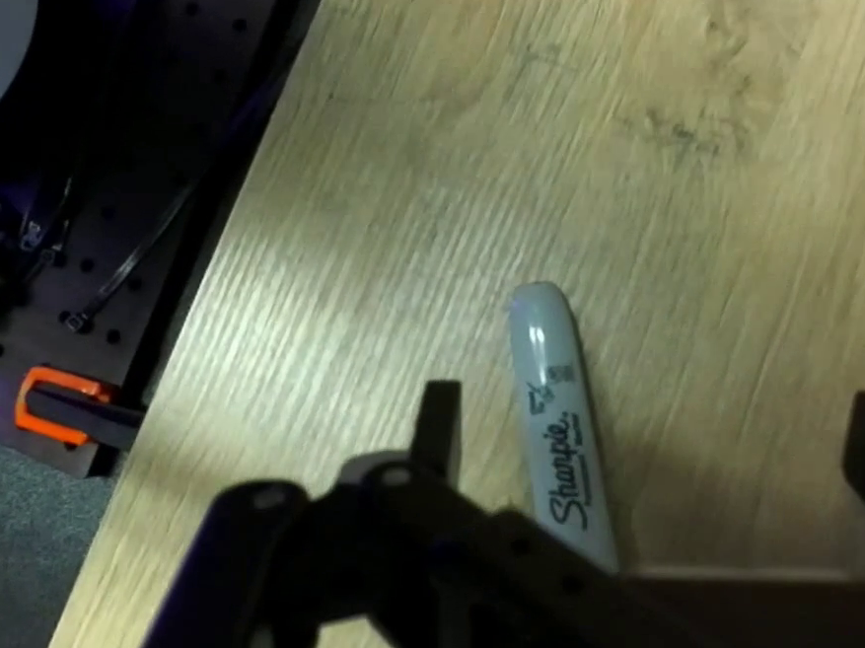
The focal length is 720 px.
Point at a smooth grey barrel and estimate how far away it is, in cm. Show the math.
Location: (564, 432)
Opposite edges: (523, 435), (592, 423)
Size in the image = sqrt((592 - 523)**2 + (435 - 423)**2) = 70 px
Actual size ~ 2.1 cm
Depth = focal length * actual size / size in the image = 720 * 2.1 / 70 = 21.6 cm
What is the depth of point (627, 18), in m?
0.234
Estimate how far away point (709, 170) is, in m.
0.227
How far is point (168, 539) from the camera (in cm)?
23.5
